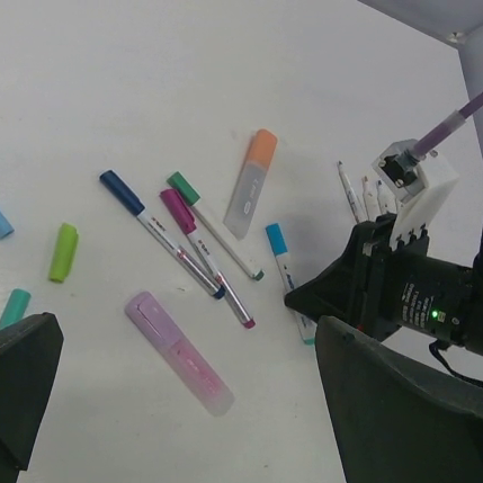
<question>The pink highlighter at (145, 312) width?</question>
<answer>about 0.9 inches</answer>
<question>length the pink highlighter at (145, 312) please</question>
<answer>about 4.7 inches</answer>
<question>How far is the lime green pen cap at (68, 236) from where the picture was taken?</question>
<answer>about 12.4 inches</answer>
<question>What depth would a depth sensor at the camera report for the pink highlighter at (145, 312)?</question>
<answer>about 12.9 inches</answer>
